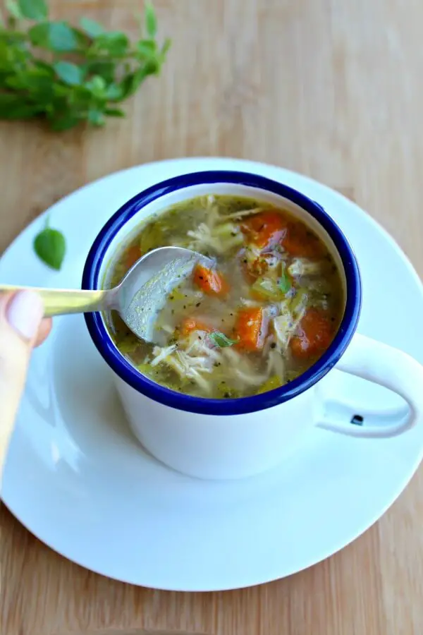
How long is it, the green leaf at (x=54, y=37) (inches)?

0.8 in

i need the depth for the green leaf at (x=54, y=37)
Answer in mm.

455 mm

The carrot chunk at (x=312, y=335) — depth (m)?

0.326 m

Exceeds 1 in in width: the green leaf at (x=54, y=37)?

No

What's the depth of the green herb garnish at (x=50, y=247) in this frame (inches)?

14.8 in

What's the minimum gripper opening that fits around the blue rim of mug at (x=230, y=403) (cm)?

8.1 cm

